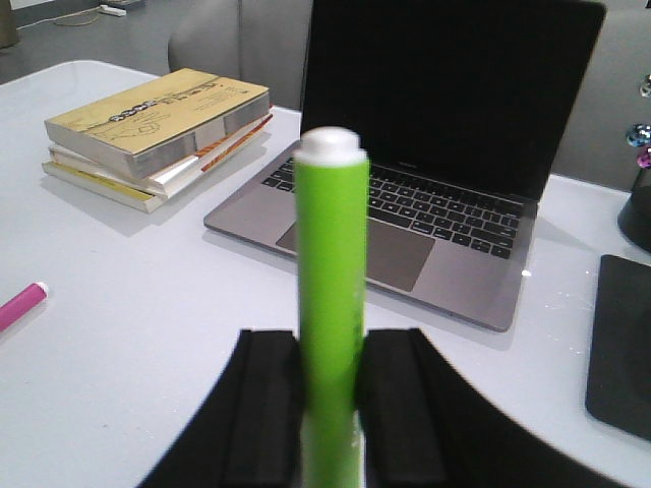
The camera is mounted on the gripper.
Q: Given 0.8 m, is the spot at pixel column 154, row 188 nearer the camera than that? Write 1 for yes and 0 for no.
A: 1
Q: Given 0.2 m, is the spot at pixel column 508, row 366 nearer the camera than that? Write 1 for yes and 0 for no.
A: 0
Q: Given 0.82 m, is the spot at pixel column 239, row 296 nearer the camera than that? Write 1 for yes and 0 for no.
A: 1
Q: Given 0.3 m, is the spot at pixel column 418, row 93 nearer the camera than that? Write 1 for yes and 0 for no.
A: 0
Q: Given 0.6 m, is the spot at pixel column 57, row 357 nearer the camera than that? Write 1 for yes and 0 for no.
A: 1
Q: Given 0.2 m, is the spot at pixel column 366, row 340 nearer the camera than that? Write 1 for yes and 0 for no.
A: 1
